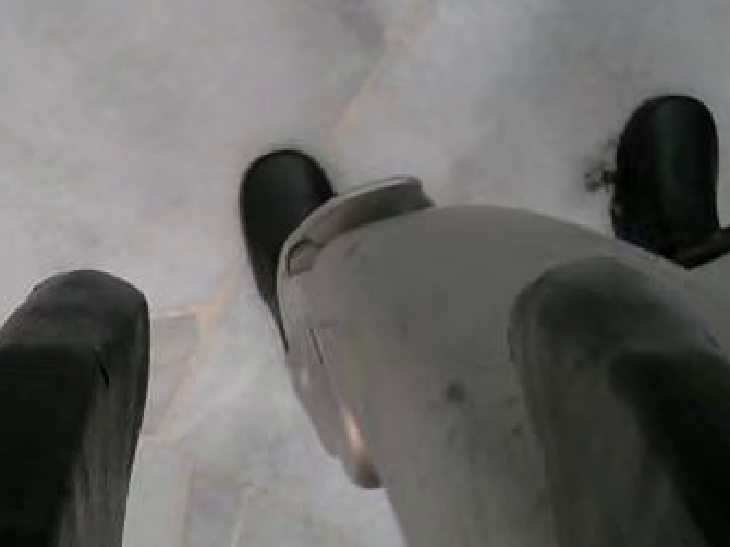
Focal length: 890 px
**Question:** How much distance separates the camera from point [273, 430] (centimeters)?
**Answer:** Around 65.1 centimeters.

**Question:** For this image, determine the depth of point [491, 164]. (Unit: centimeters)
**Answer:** Somewhere near 64.2 centimeters.

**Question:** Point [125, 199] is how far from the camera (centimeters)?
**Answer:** 61.3 centimeters or so.

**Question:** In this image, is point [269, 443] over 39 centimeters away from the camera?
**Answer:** Yes

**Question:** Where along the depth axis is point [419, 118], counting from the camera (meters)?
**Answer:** It's 0.630 meters away.

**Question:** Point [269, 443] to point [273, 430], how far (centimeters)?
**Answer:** About 1.1 centimeters apart.

